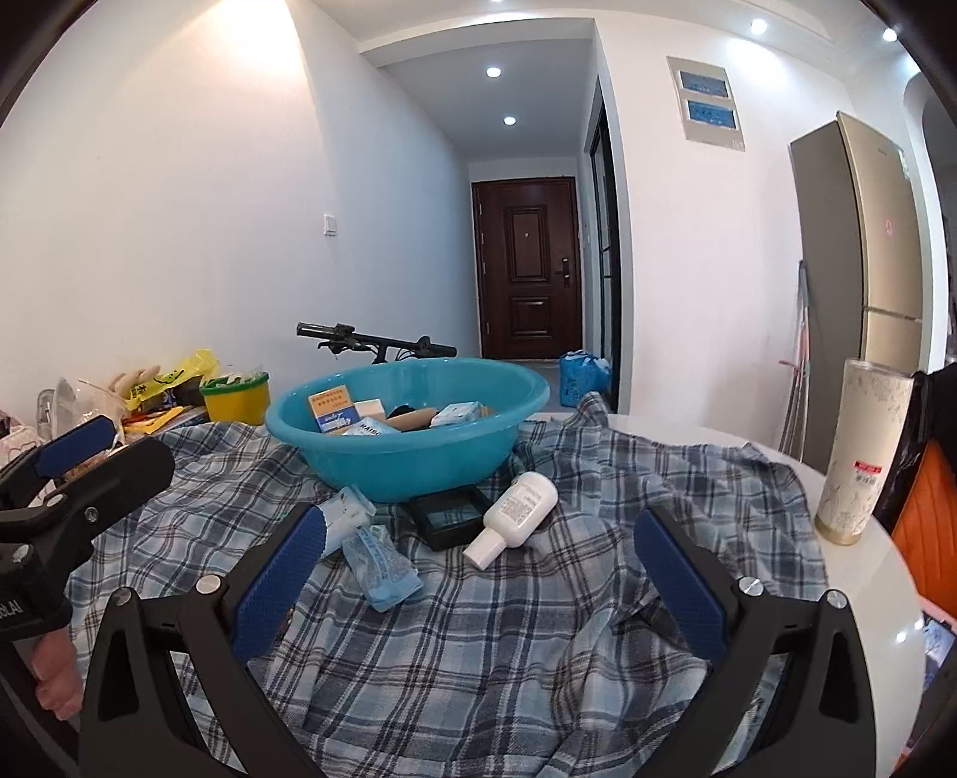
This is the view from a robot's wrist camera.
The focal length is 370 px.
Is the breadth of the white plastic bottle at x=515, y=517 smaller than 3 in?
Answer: yes
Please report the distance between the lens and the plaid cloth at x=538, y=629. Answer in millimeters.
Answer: 206 mm
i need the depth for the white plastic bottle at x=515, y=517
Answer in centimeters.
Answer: 27 cm
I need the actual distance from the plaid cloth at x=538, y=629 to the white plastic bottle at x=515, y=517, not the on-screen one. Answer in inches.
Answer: 4 in
